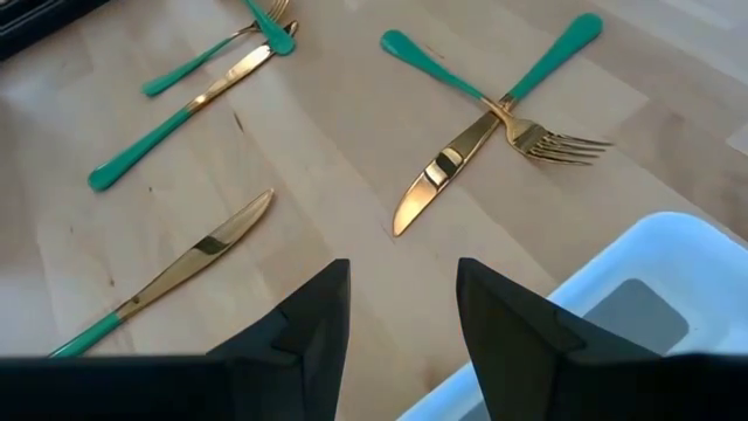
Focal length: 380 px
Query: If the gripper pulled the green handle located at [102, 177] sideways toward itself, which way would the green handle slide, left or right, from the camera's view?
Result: right
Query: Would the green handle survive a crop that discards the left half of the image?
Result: no
